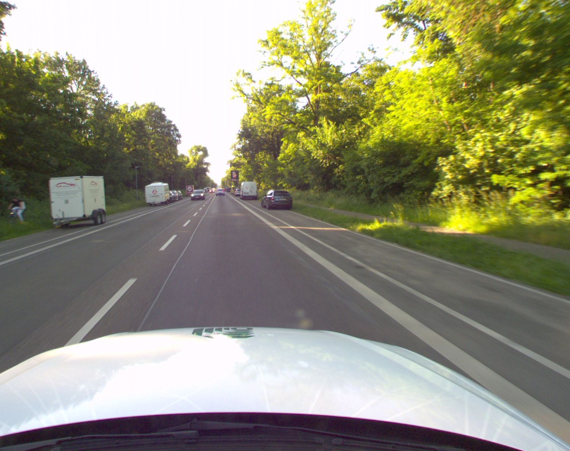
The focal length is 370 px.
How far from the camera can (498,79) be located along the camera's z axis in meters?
13.0

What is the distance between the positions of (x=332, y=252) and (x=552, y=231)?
21.9 ft

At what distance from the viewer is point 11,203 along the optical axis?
19875mm

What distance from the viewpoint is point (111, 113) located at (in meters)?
53.8

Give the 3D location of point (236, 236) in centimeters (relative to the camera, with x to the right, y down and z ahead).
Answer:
(-159, 34, 1158)

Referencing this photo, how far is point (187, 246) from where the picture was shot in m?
9.50

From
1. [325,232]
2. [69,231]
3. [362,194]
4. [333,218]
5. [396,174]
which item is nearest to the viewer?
[325,232]

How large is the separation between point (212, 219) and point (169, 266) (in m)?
10.8

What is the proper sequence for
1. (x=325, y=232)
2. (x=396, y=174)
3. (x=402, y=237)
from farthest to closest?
(x=396, y=174) > (x=325, y=232) > (x=402, y=237)

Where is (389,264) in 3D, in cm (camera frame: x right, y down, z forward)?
(197, 72, 803)

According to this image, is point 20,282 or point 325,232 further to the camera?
point 325,232

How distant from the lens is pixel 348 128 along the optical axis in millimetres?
36296

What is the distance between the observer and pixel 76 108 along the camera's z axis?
109ft

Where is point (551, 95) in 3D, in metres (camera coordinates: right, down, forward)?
(8.50, -4.26, 13.57)

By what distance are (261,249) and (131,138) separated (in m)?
58.7

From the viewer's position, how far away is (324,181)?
35.2m

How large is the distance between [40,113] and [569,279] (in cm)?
3394

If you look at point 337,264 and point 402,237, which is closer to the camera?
point 337,264

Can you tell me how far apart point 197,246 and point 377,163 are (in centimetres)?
1635

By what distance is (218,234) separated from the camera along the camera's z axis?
1183cm

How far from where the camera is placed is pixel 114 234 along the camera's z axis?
12.5 metres

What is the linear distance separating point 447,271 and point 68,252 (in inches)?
335

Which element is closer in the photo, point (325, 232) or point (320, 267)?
point (320, 267)
